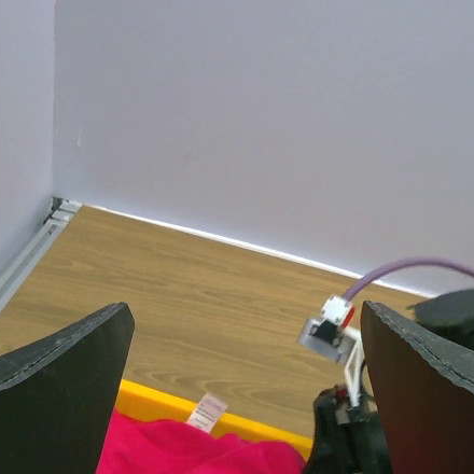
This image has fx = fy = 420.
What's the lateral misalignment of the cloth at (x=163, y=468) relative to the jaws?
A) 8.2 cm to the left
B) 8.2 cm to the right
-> A
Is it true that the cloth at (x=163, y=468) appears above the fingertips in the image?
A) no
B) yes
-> A
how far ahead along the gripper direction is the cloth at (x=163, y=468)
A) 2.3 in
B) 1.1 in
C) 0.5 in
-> C
